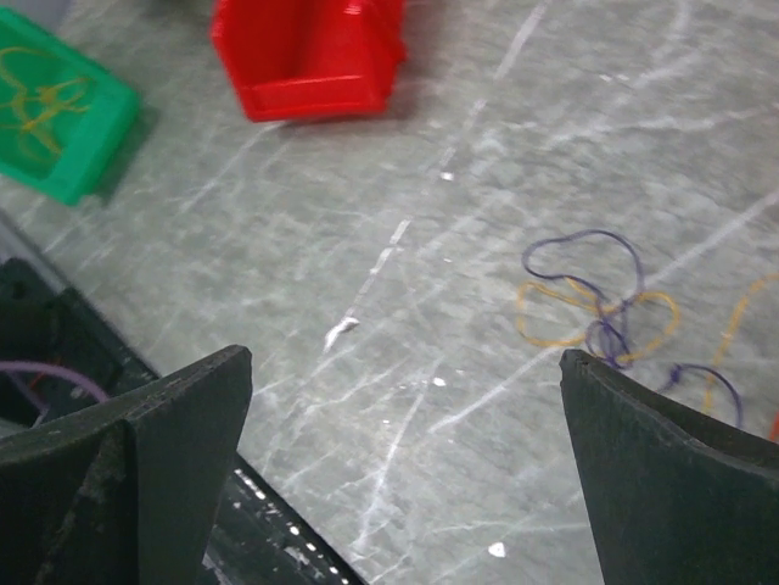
The forward offset of the red bin at pixel (x=312, y=54) from the gripper's fingertips along the approach axis is 35 cm.
To be in line with the red bin at pixel (x=312, y=54), the fingertips should slide 9 cm left.
